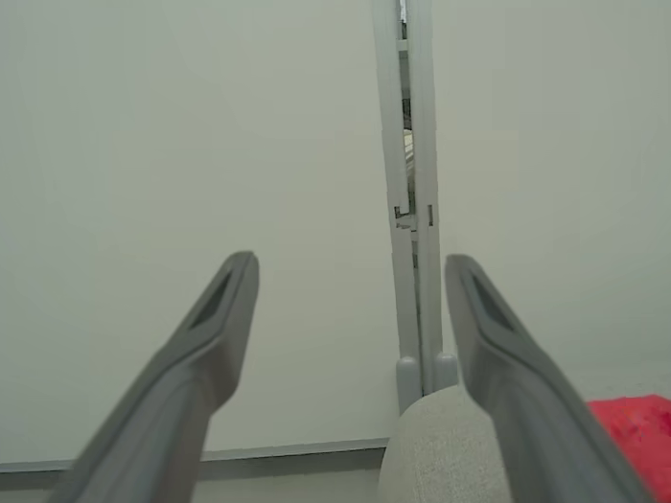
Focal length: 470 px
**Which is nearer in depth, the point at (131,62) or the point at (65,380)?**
point at (131,62)

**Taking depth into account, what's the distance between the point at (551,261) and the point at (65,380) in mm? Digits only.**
859

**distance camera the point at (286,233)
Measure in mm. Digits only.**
758

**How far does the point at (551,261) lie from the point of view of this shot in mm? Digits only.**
758

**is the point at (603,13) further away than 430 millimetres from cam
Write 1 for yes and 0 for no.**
1

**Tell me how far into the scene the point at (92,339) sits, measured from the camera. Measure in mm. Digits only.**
812

